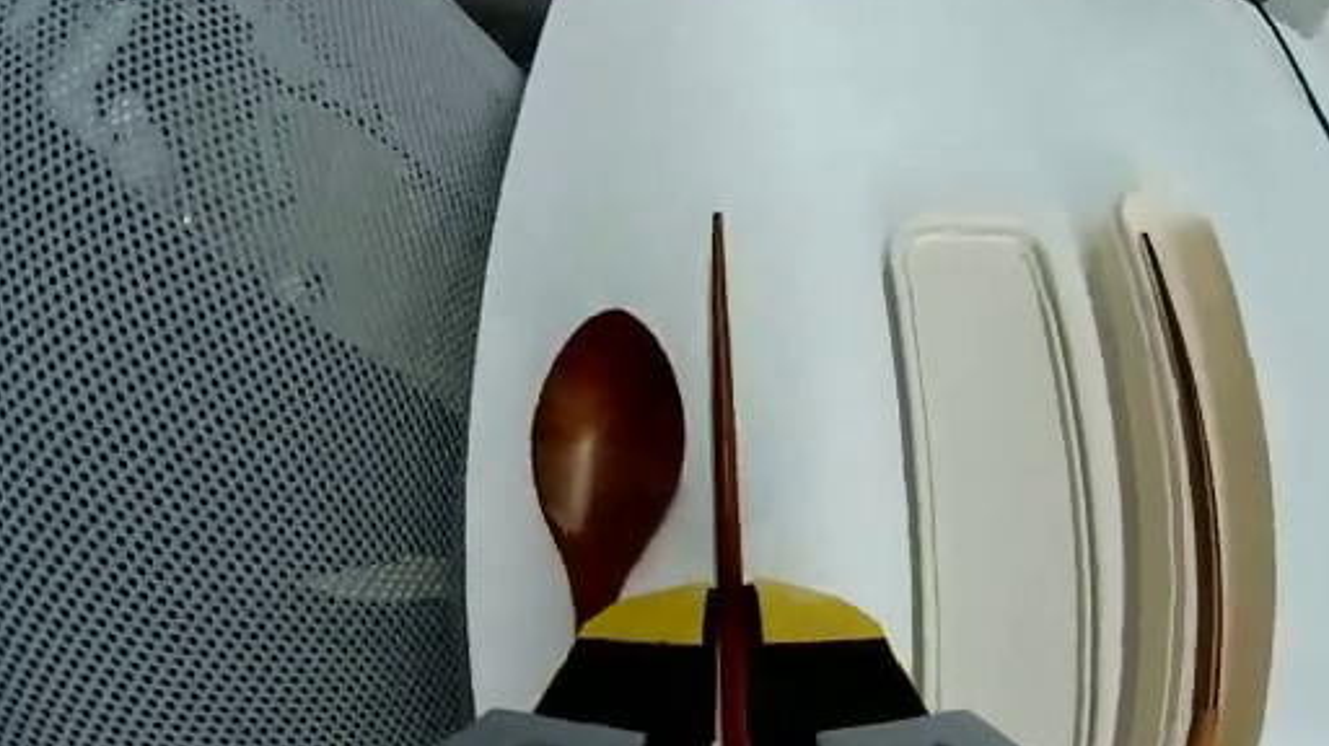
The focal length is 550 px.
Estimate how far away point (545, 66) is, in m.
0.21
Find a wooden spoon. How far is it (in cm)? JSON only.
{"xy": [607, 428], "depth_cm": 13.2}
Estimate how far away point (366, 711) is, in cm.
10.7
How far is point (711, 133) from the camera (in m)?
0.18
